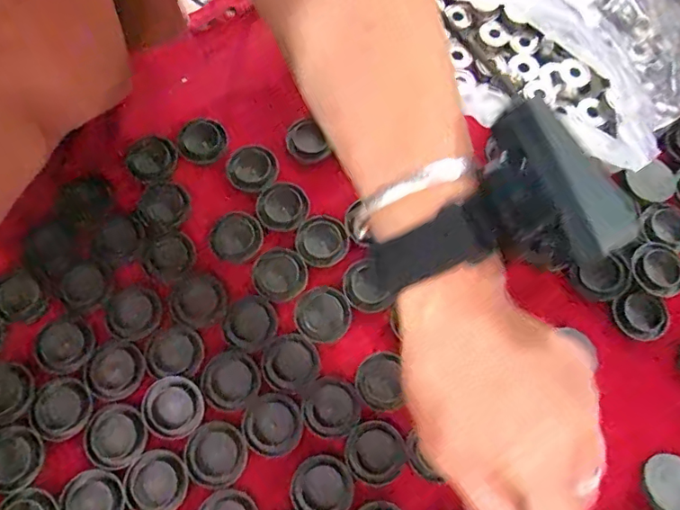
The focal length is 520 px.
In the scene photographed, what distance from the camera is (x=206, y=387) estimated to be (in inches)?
11.46

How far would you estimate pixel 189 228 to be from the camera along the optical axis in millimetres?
324

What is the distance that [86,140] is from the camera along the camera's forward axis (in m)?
0.32

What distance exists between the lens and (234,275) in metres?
0.32

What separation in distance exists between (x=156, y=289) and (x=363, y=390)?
0.14 meters

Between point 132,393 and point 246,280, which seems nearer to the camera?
point 132,393

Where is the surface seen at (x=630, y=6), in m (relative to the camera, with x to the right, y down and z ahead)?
(0.194, -0.166, 0.356)

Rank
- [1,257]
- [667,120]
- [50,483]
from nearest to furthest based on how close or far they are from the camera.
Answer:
1. [50,483]
2. [1,257]
3. [667,120]

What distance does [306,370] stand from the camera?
30.2cm

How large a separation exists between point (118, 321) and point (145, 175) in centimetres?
9.4

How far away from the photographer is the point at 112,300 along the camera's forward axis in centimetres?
30.3

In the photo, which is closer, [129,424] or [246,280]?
[129,424]

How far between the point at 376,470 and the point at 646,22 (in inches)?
13.27

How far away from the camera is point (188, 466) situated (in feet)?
0.91

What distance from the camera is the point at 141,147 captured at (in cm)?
33.1

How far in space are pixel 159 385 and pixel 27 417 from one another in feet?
0.24

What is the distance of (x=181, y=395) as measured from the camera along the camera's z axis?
11.32 inches

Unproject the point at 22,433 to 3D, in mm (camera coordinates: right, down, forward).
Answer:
(-173, 97, 277)

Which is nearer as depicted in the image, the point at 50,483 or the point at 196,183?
the point at 50,483

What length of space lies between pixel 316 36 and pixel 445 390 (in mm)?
153

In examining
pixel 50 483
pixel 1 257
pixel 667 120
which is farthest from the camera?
pixel 667 120

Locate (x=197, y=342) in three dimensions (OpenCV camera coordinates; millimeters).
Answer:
(-84, 51, 301)

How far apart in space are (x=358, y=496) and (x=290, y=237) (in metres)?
0.15
